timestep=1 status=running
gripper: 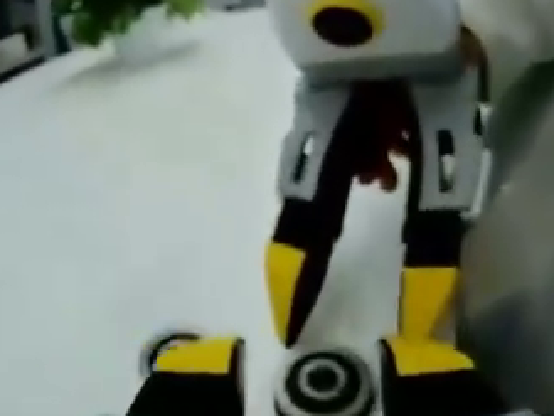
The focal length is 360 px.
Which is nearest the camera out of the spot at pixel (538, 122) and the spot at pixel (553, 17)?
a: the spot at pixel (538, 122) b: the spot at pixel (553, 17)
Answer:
b
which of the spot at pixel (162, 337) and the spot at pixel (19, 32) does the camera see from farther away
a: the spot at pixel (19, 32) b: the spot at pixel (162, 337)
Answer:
a
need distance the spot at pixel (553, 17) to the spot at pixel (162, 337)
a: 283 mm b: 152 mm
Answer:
a
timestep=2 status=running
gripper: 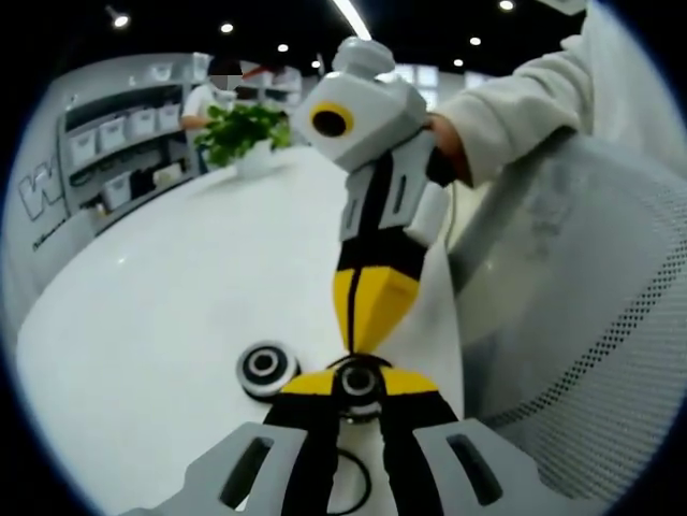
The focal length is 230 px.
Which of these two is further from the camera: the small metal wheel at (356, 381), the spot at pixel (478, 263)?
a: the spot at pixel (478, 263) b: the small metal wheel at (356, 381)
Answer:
a
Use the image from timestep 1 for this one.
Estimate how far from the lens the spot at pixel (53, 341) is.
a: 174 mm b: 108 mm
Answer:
a
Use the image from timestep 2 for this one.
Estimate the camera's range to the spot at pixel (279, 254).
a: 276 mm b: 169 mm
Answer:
a
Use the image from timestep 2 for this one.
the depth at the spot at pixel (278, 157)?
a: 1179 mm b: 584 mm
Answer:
a
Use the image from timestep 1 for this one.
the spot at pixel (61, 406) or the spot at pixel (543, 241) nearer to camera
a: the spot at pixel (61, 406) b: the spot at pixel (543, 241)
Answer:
a
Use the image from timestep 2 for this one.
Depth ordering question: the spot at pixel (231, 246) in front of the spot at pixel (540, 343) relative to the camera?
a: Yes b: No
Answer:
b
